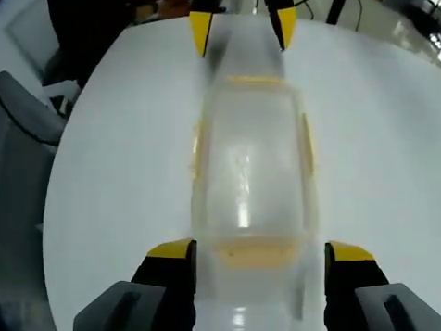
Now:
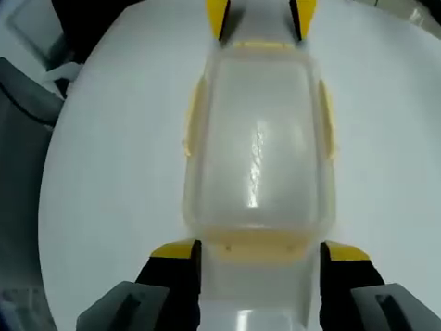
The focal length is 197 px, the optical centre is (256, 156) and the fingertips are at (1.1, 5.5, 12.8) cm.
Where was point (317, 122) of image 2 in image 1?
[300, 147]
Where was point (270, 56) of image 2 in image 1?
[259, 89]
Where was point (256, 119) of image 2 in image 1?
[247, 141]
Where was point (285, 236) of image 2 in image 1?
[277, 241]
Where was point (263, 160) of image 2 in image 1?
[254, 179]
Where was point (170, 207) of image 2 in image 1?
[173, 216]
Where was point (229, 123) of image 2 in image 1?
[224, 147]
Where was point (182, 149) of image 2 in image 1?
[187, 171]
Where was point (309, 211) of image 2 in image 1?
[296, 220]
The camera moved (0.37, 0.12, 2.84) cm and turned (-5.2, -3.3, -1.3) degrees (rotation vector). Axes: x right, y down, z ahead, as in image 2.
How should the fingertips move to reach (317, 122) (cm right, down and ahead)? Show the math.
Same point in image 1: (300, 147)
Lens distortion: small
Without the rotation = (300, 147) rotated by (5.2, 3.3, 1.3) degrees = (313, 130)
Disparity in y = 130 - 122 = 8 px, too small to triangulate
Estimated depth ≈ 16.1 cm
Right of the camera ≈ 5.2 cm
Down from the camera ≈ -2.9 cm
Offset = (right, down, depth) - fingertips = (5.2, -2.9, 16.1) - (1.1, 5.5, 12.8) = (4.1, -8.4, 3.3) cm
Would the fingertips close on that exact spot? no
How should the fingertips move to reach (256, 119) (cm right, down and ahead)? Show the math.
Same point in image 1: (247, 141)
Lens distortion: small
Without the rotation = (247, 141) rotated by (5.2, 3.3, 1.3) degrees = (259, 123)
Disparity in y = 123 - 119 = 4 px, too small to triangulate
Estimated depth ≈ 16.1 cm
Right of the camera = (x - centre x) * depth / focal length = (256 - 256) * 16.1 / 197 = 0.0 cm
Down from the camera = (y - centre y) * depth / focal length = (119 - 156) * 16.1 / 197 = -3.0 cm
Offset = (right, down, depth) - fingertips = (0.0, -3.0, 16.1) - (1.1, 5.5, 12.8) = (-1.1, -8.5, 3.3) cm
Would the fingertips close on that exact spot? no
